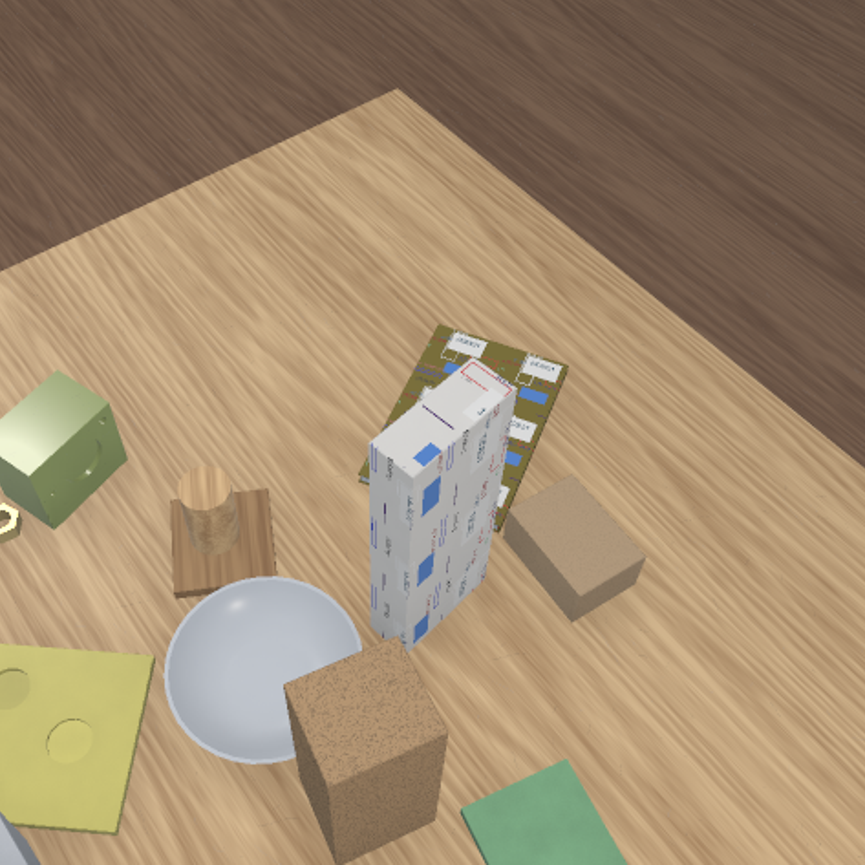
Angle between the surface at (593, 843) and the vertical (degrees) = 90
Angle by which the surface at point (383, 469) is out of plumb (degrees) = 0
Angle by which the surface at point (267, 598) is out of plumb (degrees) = 48
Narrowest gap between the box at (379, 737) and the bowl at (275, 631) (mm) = 6
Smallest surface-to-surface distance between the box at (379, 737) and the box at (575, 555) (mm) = 160
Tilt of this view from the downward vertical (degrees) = 36
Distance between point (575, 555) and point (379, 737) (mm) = 262
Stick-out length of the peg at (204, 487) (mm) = 65
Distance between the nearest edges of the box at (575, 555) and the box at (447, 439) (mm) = 34
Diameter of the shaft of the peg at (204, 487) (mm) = 39
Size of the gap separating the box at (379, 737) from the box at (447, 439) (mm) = 60
